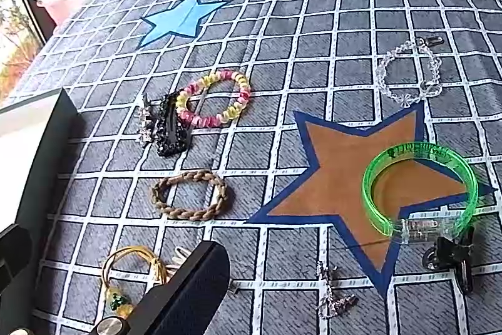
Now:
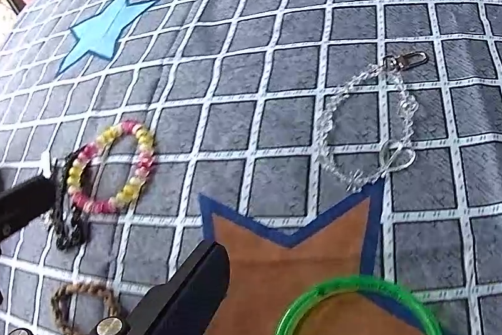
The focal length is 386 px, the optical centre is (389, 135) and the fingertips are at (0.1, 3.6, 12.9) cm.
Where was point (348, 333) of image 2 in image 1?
[410, 183]
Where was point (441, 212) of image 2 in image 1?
[462, 118]
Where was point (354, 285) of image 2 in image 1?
[413, 151]
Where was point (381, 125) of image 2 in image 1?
[418, 74]
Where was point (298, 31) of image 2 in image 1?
[352, 23]
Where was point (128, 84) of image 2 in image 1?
[218, 51]
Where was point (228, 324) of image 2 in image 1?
[324, 186]
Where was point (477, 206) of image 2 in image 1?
[484, 115]
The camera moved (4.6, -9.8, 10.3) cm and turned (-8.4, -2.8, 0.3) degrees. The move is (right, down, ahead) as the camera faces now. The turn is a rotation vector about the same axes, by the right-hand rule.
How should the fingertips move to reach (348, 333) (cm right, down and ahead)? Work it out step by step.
Match in image 1: (410, 183)
Lens distortion: too large to triangulate
Estimated depth ~ 16.1 cm
Right of the camera ~ -1.9 cm
Down from the camera ~ 9.1 cm
Offset = (right, down, depth) - fingertips = (-1.9, 9.1, 16.1) - (0.1, 3.6, 12.9) = (-2.0, 5.5, 3.2) cm
Between the fingers? no
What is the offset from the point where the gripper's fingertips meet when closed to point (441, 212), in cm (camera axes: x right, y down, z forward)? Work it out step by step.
Match in image 1: (462, 118)
Lens distortion: small
Corrected for the turn = (462, 118) rotated by (8.4, 2.8, -0.3) degrees = (483, 60)
Disparity in y = 60 - 212 = -152 px
Pixels from centre = 60 - 135 = -75 px
Depth = (focal length * move down - pixels from centre * move ahead) / disparity = (386 * (-9.8) - (-75) * 10.3) / (-152) = (-3782.8 - (-772.5)) / (-152) = -3010.3 / (-152) = 19.8 cm
Right of the camera = (x - centre x) * depth / focal length = (441 - 389) * 19.8 / 386 = 2.7 cm
Down from the camera = (y - centre y) * depth / focal length = (212 - 135) * 19.8 / 386 = 3.9 cm
Offset = (right, down, depth) - fingertips = (2.7, 3.9, 19.8) - (0.1, 3.6, 12.9) = (2.6, 0.3, 6.9) cm
Between the fingers? no
